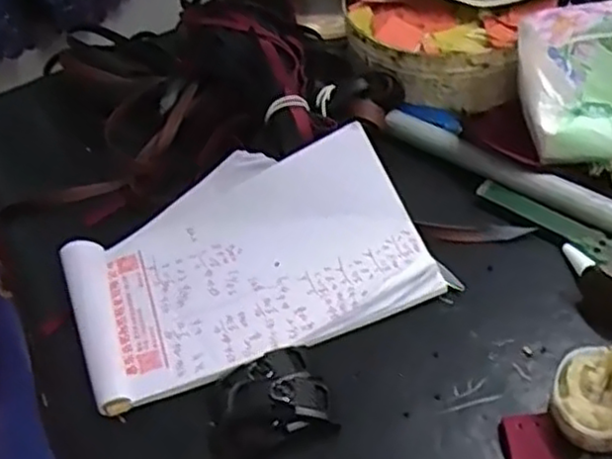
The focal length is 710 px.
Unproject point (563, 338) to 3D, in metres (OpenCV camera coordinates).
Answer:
(0.147, 0.062, 0.399)

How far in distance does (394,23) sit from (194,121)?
0.180 m

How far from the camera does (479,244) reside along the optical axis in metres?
0.456

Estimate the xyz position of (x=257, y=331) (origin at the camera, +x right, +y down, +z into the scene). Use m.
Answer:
(-0.029, 0.062, 0.429)

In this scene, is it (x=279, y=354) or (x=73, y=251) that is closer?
(x=279, y=354)

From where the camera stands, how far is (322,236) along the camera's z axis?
0.463 metres

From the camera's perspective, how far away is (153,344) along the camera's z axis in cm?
43.3

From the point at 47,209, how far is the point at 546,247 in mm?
369

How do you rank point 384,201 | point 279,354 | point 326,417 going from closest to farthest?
1. point 326,417
2. point 279,354
3. point 384,201

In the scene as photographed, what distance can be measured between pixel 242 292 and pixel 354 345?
8.1 centimetres

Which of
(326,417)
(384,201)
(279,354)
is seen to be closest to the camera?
(326,417)

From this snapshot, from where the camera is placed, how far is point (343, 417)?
0.381 metres

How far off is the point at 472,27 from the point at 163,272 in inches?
12.05

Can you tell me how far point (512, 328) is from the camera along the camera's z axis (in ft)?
1.344

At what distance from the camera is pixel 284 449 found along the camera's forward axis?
1.222 ft

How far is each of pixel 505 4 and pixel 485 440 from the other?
34.5 centimetres

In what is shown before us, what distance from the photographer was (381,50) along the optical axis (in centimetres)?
54.1

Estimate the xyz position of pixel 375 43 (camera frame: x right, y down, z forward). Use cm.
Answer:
(5.3, -14.3, 54.2)

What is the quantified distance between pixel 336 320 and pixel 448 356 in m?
0.069

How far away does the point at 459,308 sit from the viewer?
1.402ft

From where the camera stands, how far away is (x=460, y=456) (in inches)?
14.29

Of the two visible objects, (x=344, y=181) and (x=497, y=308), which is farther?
(x=344, y=181)
